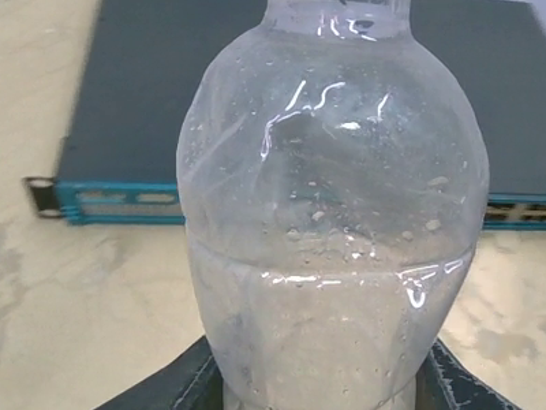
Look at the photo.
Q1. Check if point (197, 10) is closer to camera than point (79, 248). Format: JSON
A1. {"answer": false}

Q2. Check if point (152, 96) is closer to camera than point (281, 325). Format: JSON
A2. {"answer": false}

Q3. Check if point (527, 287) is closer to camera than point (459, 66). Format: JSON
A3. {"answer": true}

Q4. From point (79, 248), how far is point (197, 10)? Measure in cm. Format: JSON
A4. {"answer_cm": 24.9}

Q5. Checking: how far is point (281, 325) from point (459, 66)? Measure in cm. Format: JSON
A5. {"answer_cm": 50.8}

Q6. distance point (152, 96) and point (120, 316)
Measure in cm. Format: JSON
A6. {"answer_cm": 17.5}

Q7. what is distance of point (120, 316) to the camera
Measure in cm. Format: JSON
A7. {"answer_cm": 40.3}

